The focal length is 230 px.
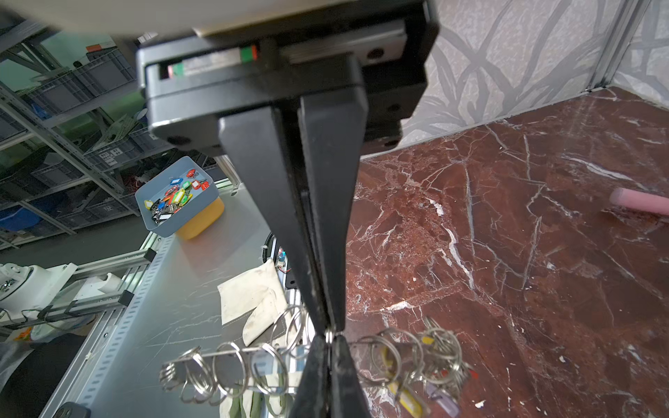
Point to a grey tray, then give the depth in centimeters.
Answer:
(159,224), 60.9 centimeters

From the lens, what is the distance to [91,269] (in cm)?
69.3

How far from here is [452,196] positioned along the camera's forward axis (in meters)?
0.49

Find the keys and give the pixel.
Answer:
[407, 398]

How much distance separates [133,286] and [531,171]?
962mm

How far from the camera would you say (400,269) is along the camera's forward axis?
425 millimetres

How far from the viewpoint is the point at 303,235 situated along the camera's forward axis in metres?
0.08

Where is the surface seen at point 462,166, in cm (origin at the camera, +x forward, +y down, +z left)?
(53.4, -9.3, -31.0)

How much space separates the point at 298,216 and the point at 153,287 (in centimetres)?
68.7

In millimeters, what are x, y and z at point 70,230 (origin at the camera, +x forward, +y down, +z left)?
(2707, 212, 2936)

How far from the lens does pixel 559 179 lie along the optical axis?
441mm

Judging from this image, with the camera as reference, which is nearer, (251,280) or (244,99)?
(244,99)

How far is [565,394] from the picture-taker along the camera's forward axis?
0.27 metres

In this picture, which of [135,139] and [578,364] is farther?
[135,139]

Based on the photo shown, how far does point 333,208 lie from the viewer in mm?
78

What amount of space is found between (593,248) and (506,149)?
9.76 inches

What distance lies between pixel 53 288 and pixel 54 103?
6.530ft

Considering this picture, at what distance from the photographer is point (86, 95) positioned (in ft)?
5.74

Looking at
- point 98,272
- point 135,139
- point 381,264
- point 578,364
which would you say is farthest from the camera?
point 135,139
